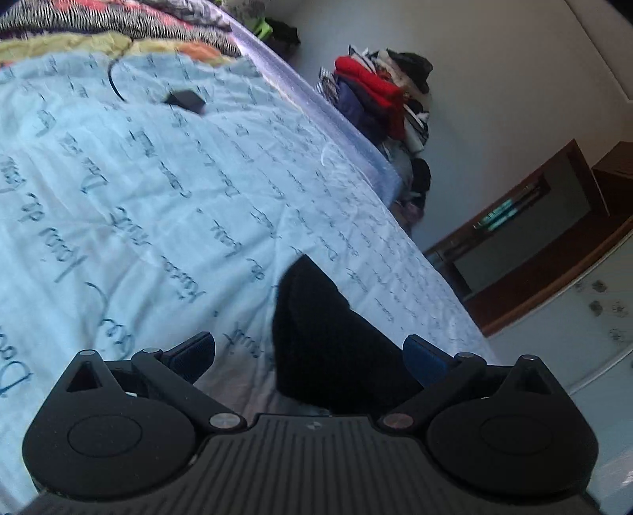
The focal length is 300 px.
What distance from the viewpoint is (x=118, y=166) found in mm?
194

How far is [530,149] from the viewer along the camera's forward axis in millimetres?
1888

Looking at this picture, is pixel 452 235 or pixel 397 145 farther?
pixel 452 235

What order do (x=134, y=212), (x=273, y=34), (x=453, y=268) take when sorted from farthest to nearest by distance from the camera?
(x=453, y=268), (x=273, y=34), (x=134, y=212)

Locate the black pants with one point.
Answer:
(328, 336)

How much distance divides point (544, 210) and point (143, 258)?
14.360ft

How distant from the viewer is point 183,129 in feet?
0.90

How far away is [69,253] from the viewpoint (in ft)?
0.44

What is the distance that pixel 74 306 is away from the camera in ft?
0.40

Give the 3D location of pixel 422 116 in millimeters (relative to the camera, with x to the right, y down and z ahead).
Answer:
(767, -1053, 1800)

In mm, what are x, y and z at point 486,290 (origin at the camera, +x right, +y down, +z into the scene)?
(1774, 261, 2675)

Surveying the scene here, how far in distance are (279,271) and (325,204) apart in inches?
8.05

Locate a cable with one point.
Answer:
(112, 77)

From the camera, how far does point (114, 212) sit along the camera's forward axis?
0.575 feet

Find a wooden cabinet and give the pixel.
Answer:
(553, 238)

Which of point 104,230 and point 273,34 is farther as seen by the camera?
point 273,34

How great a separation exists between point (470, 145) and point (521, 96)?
0.70 m

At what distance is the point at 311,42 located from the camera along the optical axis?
2.13m

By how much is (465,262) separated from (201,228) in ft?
14.08

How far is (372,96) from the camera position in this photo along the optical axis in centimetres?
159.7
